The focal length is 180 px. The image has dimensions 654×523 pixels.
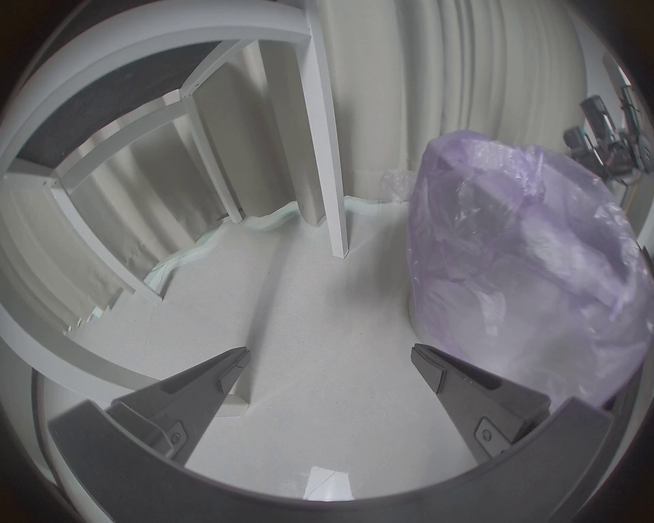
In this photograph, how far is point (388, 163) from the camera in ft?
1.226

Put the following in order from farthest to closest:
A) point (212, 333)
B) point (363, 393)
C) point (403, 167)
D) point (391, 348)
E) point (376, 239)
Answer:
1. point (403, 167)
2. point (376, 239)
3. point (212, 333)
4. point (391, 348)
5. point (363, 393)

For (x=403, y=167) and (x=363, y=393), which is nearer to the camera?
(x=363, y=393)

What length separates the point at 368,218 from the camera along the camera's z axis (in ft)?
1.467

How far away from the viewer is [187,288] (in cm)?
37.2

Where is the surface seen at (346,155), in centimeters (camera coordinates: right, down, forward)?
(5.3, -26.2, 39.5)

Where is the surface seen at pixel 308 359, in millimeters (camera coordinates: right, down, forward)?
(-25, 145, 243)

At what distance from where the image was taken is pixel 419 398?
182mm

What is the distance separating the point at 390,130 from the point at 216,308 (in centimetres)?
52.9

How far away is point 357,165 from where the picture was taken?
0.404 meters

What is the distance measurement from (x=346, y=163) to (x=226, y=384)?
1.550 ft

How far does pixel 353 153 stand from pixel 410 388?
1.565 ft

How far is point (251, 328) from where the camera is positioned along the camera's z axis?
28.7cm

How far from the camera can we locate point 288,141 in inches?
11.25

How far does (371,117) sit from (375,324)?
0.411m

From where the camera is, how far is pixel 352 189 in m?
0.457

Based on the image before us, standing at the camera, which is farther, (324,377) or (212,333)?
(212,333)

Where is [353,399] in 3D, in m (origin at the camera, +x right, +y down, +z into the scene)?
(0.038, 0.184, 0.197)

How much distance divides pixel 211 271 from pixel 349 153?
451 millimetres

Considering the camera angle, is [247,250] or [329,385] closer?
[329,385]

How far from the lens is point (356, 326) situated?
26.8cm

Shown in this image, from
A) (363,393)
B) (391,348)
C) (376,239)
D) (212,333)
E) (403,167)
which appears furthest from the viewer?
(403,167)

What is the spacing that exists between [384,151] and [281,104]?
0.243 metres
